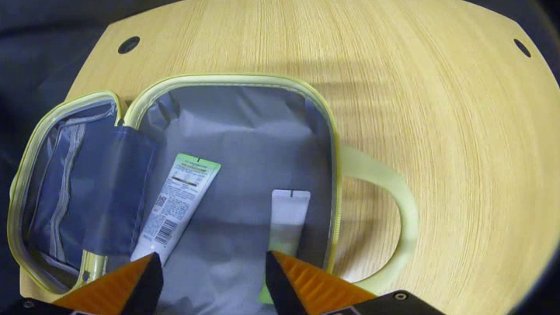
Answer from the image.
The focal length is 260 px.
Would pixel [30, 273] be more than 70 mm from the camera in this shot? yes
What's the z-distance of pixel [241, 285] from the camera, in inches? 8.4 in
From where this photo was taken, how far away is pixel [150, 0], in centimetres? 36.7 cm
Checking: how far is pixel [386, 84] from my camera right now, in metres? 0.281 m
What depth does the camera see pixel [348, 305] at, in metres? 0.089 m
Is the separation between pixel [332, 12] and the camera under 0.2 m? no
